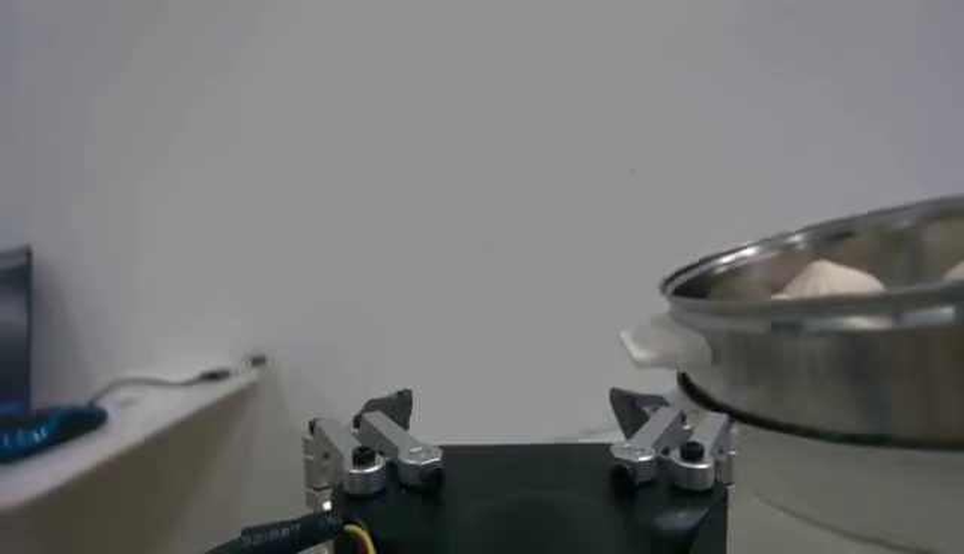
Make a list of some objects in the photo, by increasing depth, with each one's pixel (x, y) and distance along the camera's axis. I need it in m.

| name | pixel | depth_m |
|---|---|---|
| stainless steel steamer pot | [887, 368] | 0.217 |
| white electric cooker | [848, 411] | 0.233 |
| white steamed bun | [820, 277] | 0.378 |
| blue black device | [24, 432] | 0.440 |
| thin gray cable | [219, 374] | 0.622 |
| black monitor | [15, 265] | 0.648 |

